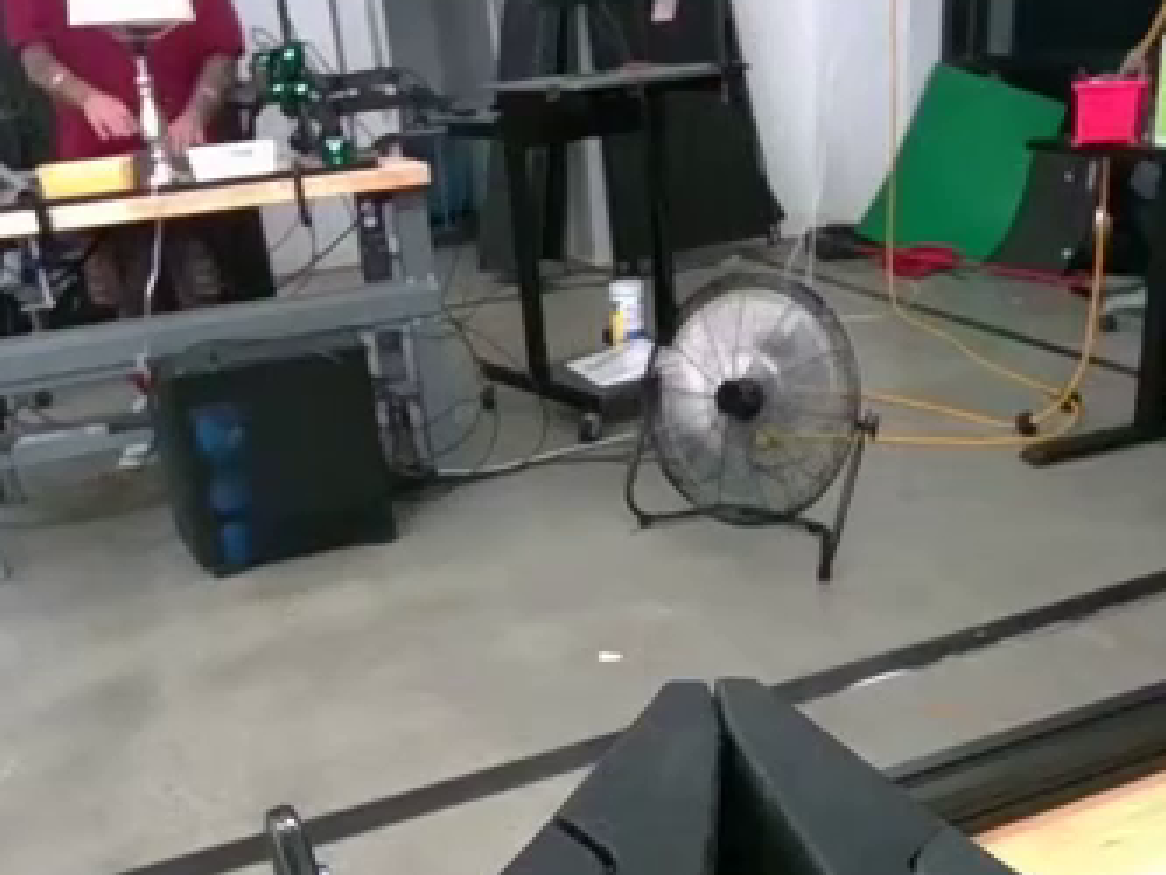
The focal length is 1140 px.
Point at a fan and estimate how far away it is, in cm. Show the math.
Location: (754, 418)
Opposite edges: (725, 520), (798, 282)
Span in the image = √((798 - 725)² + (520 - 282)²) = 249 px
Real span ≈ 51.7 cm
Depth = focal length × real span / span in the image = 1140 × 51.7 / 249 = 236.7 cm
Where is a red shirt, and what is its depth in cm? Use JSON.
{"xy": [85, 47], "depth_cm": 256.2}
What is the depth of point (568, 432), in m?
3.209
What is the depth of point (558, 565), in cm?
246.1
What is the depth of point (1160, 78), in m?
2.266
